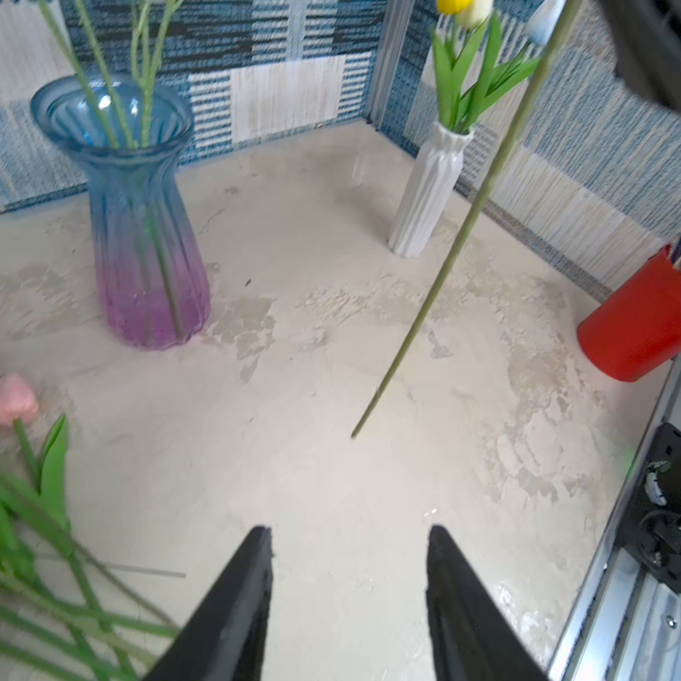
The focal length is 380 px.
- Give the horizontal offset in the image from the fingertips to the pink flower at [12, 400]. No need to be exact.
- 0.29 m left
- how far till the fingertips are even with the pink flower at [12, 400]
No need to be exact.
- about 0.20 m
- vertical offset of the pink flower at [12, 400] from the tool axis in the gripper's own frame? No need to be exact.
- 0.11 m down
